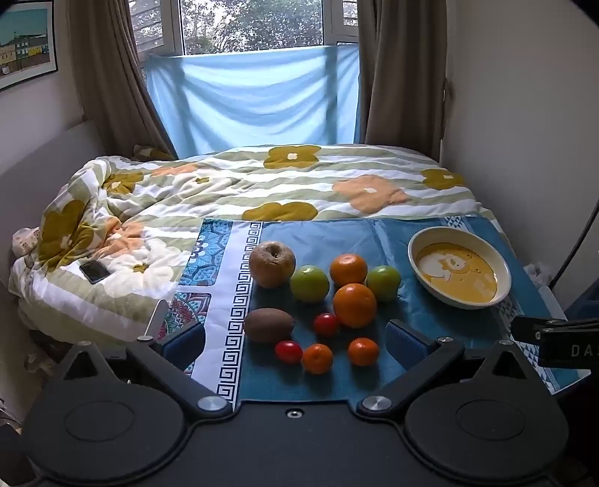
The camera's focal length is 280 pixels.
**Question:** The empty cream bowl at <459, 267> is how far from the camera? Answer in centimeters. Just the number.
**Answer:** 44.8

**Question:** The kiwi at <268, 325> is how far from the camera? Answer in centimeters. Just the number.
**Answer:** 35.2

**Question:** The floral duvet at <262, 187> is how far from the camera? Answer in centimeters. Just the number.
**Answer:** 112.8

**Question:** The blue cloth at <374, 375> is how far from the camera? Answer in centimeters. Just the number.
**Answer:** 32.0

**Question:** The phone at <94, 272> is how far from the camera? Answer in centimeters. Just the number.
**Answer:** 76.9

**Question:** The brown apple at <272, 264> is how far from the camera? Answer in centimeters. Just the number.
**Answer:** 40.4

